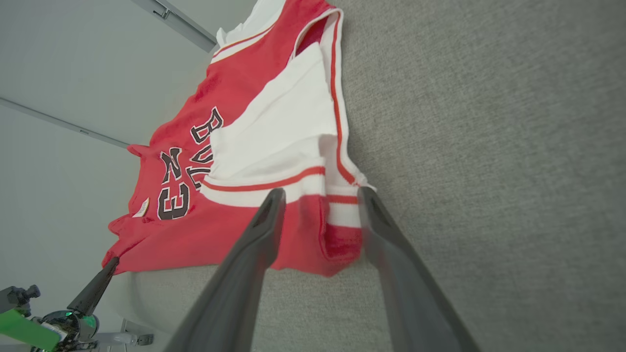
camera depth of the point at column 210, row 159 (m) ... 0.24
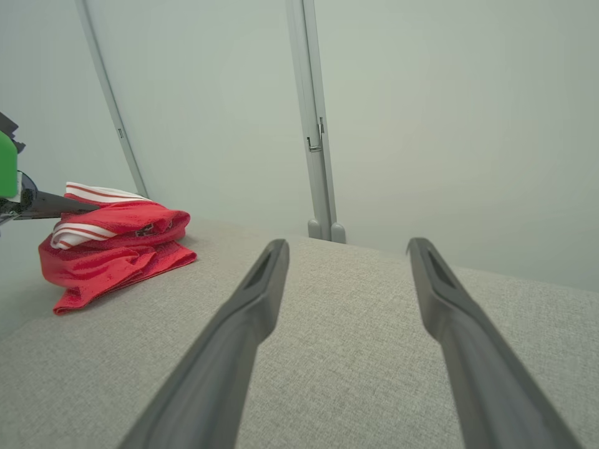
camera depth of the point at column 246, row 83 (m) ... 0.74
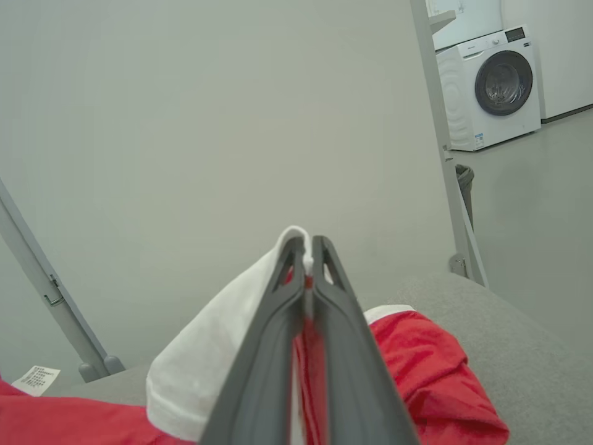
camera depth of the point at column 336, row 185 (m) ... 0.65
